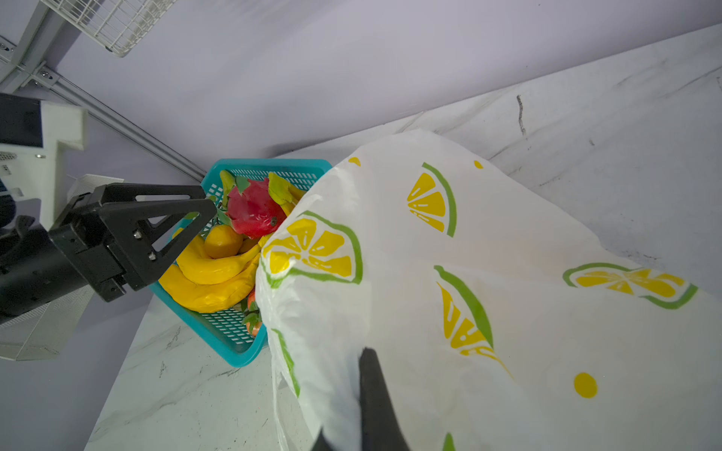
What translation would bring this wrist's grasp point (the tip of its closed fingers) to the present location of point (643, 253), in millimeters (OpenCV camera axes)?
(269, -19, 141)

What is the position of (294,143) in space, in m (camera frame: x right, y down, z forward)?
(-0.152, -0.171, 0.617)

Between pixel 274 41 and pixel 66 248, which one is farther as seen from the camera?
pixel 274 41

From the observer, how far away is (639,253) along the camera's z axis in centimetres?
23.7

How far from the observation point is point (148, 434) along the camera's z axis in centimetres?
45.0

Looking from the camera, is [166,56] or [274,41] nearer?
[274,41]

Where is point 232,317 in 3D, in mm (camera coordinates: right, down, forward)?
(-188, 140, 382)

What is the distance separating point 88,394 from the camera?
567 mm

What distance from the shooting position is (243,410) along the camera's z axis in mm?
374

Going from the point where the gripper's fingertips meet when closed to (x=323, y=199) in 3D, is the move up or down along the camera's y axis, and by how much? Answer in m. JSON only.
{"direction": "up", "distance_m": 0.062}

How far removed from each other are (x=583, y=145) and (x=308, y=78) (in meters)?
0.418

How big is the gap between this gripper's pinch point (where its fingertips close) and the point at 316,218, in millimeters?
76

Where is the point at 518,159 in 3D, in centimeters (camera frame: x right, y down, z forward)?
(21.2, -7.2, 32.9)

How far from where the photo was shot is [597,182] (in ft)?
0.908

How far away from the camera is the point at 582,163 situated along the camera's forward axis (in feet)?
0.956

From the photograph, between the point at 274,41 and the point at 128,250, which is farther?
the point at 274,41

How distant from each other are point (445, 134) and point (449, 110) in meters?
0.048

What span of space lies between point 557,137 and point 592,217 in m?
0.108

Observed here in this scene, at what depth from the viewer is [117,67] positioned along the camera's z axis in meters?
0.507

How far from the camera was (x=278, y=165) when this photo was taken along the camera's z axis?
41.1 cm

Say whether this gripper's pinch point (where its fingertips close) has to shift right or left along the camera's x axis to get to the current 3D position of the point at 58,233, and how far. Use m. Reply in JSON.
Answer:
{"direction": "left", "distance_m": 0.205}

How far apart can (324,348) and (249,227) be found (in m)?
0.337

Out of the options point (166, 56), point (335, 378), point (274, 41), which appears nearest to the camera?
point (335, 378)

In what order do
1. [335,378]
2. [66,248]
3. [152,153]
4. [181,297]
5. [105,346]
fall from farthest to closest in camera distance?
[152,153] > [105,346] > [181,297] > [66,248] > [335,378]

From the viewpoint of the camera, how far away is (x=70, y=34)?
0.458 metres

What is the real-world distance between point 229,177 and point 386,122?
1.096ft

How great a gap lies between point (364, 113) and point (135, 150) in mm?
636
